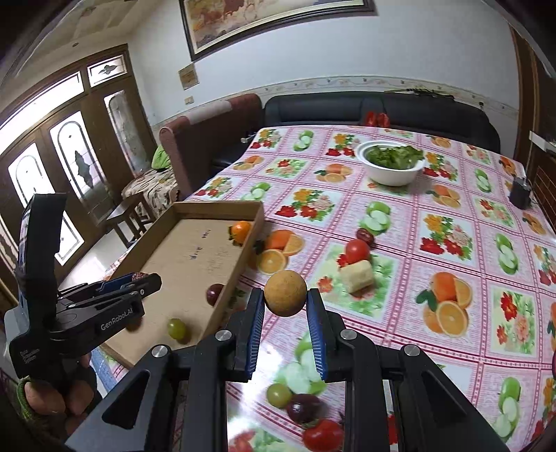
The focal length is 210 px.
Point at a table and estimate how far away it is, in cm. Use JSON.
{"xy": [452, 208], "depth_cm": 29.5}
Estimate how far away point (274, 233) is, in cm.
33.8
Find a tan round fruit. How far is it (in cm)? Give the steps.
Location: (285, 292)
Endpoints: (285, 269), (285, 316)
Size in the image = 316 - 269 = 47 px
Real size ≈ 2.7 cm
Distance = focal length · real size / size in the image = 210 · 2.7 / 47 = 12.1 cm
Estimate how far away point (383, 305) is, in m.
0.212
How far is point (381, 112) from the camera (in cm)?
112.0
